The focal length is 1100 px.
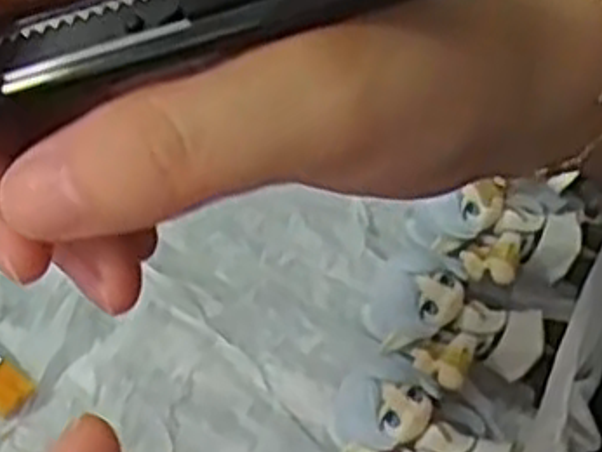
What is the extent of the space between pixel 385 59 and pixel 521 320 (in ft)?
0.61

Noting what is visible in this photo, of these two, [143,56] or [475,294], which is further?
[475,294]

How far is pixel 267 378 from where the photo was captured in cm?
33.2

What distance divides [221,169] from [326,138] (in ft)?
0.05

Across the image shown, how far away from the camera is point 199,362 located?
32.9cm

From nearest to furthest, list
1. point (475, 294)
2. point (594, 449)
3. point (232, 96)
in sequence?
point (232, 96) → point (594, 449) → point (475, 294)

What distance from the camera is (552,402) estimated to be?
0.942 feet

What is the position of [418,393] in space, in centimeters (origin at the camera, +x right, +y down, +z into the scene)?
(3.2, 4.6, 31.1)

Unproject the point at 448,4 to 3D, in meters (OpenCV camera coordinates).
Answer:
(0.022, -0.033, 0.163)

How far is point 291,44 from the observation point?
0.16 meters

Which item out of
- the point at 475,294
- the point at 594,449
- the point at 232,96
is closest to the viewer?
the point at 232,96

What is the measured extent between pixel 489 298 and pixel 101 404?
4.81 inches

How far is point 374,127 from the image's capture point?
0.531ft

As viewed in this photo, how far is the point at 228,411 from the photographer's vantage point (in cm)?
32.5

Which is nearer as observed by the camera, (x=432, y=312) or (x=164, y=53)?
(x=164, y=53)

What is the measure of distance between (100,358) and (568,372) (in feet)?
0.43

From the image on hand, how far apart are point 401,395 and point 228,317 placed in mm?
59

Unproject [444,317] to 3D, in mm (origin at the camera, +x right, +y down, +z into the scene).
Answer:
(42, 26, 326)

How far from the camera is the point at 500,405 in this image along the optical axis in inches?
13.21

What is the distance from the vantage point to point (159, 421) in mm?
319

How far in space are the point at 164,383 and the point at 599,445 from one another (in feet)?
0.40

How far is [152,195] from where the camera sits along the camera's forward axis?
153 millimetres
